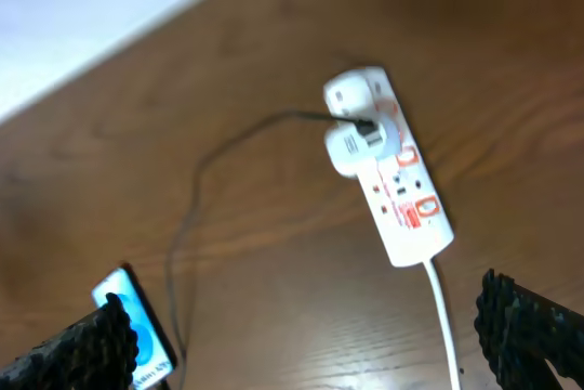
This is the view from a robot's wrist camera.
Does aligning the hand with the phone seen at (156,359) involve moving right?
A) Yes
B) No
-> B)
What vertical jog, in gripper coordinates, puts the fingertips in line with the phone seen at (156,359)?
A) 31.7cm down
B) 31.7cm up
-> A)
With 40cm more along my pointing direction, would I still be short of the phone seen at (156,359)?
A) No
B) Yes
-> A)
